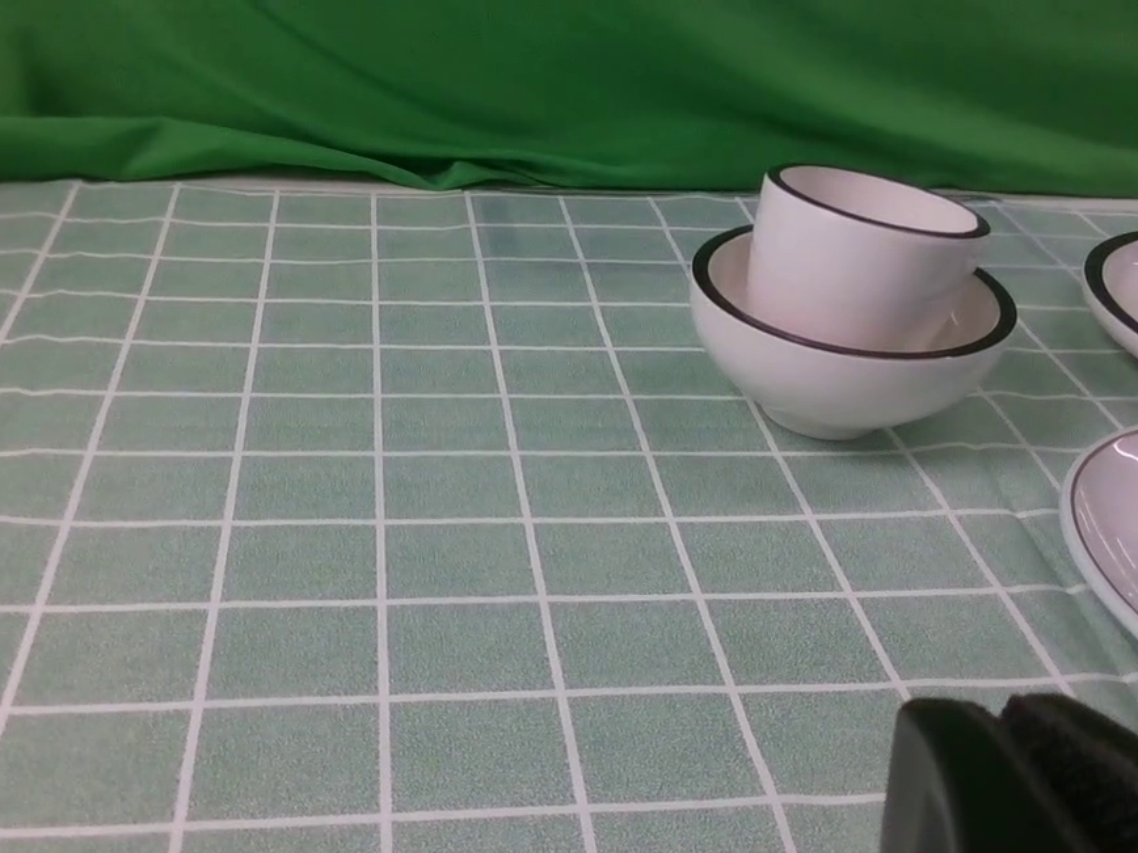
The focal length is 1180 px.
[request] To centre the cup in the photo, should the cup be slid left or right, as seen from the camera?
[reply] left
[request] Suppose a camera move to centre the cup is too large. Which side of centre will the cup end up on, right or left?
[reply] left
